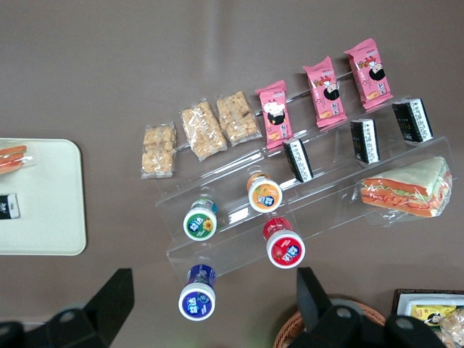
Along the gripper's pointing direction, the blue-lidded bottle at column 197, row 299 lies ahead of the fingertips by 24.0 cm.
The forward distance from the fingertips along the gripper's axis to the green gum at column 200, row 220 is 30.1 cm.
For alignment with the blue-lidded bottle at column 197, row 299, the direction of travel is left.
